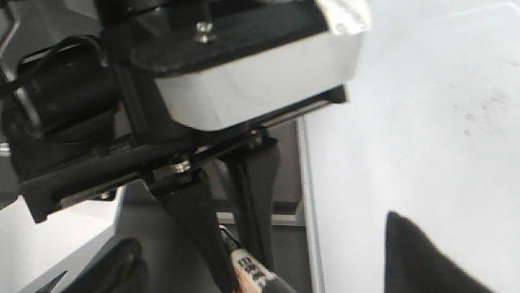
What distance is the white box located at [15, 270] from the robot's fingertips in inches?
16.5

